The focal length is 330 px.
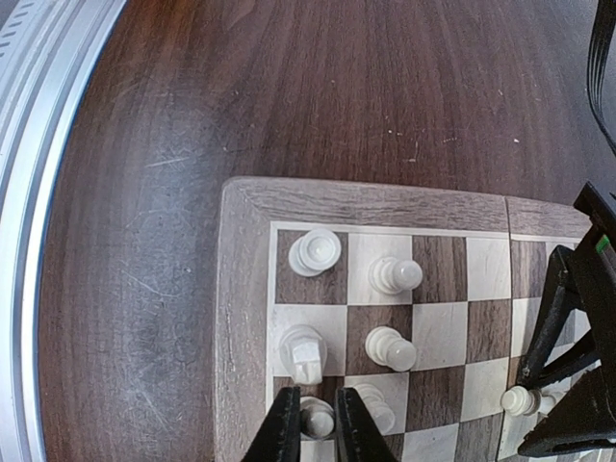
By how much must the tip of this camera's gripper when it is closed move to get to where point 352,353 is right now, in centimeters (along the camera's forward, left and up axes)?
(3.7, -1.5, 0.2)

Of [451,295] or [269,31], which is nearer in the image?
[451,295]

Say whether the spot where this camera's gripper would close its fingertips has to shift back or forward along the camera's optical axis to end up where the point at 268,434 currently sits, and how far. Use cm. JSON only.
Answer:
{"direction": "back", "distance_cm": 2.6}

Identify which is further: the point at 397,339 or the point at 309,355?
the point at 397,339

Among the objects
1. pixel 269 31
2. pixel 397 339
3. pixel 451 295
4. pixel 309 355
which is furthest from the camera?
pixel 269 31

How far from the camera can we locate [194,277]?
0.491ft

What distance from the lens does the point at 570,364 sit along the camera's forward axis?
0.114 meters

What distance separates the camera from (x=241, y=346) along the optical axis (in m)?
0.124

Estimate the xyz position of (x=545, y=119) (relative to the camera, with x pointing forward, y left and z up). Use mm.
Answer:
(203, -184, 86)

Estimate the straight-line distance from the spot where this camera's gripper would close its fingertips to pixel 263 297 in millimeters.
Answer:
50

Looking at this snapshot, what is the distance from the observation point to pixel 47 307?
0.134m

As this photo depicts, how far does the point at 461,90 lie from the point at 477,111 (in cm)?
1.8

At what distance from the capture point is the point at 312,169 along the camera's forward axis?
0.167m

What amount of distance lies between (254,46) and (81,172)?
0.415 ft

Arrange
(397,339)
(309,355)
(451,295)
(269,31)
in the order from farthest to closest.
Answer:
(269,31) > (451,295) > (397,339) > (309,355)

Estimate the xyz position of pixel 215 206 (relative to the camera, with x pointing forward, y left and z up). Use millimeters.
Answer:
(157, 49, 11)

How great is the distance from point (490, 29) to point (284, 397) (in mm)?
299

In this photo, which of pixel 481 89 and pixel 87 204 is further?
pixel 481 89

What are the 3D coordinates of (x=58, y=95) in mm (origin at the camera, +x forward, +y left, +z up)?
(153, 164, 85)

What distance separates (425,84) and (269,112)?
0.103 m

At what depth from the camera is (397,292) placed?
0.405 feet

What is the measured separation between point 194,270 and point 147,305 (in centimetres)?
3.0

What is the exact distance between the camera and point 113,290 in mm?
142

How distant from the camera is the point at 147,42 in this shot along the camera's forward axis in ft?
0.554

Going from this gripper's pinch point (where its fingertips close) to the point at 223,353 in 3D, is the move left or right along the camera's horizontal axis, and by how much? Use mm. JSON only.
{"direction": "left", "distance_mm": 38}

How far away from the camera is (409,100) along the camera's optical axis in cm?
18.4

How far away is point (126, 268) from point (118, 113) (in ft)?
0.294
